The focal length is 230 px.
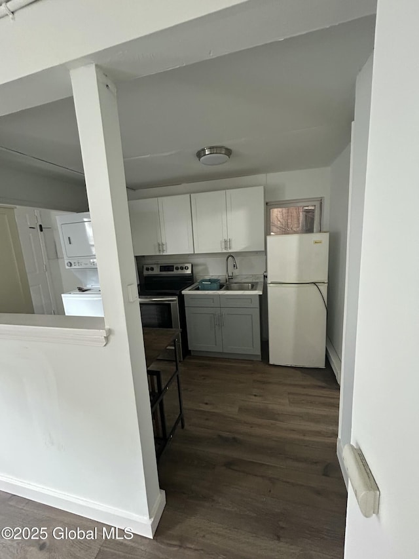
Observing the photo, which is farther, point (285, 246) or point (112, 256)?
point (285, 246)

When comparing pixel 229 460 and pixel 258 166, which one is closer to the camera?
pixel 229 460

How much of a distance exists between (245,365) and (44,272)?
2486 millimetres

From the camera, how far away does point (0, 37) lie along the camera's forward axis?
90cm

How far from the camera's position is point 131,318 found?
1082 mm

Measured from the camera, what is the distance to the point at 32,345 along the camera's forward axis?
4.06ft

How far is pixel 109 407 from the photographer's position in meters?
1.19

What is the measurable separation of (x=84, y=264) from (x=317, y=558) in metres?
2.89

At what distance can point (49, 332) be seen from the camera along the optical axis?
1168 millimetres

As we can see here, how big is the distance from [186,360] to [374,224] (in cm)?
289

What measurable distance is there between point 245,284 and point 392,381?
110 inches

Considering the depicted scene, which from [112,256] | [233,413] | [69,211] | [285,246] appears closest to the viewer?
[112,256]

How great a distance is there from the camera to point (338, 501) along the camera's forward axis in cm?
137

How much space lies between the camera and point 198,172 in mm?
2889

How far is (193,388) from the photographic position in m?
2.48

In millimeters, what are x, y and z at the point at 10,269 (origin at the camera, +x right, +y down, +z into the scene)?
(-1746, -86, 2029)

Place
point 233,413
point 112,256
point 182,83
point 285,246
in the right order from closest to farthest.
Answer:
point 112,256 → point 182,83 → point 233,413 → point 285,246

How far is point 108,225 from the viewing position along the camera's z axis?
3.21 ft

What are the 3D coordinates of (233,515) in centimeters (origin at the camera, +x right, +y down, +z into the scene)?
(14, 135, 133)

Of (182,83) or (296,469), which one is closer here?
(182,83)

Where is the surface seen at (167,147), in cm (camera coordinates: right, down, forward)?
(-37, -118, 208)

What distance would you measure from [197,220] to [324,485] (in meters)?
2.80

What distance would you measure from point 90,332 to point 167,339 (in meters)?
0.69
